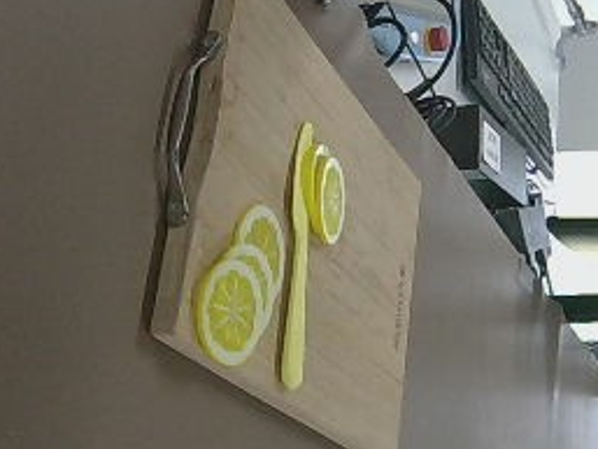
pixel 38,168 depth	0.489 m
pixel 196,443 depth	0.596 m
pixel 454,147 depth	1.255 m
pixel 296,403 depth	0.676 m
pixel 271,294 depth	0.628 m
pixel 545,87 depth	1.823 m
